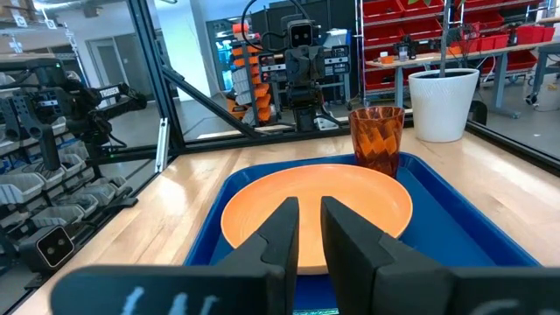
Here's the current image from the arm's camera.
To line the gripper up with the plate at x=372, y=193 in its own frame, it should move 4.8 in to the right and 5.4 in down.
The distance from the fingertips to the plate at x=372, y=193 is 12.8 in.
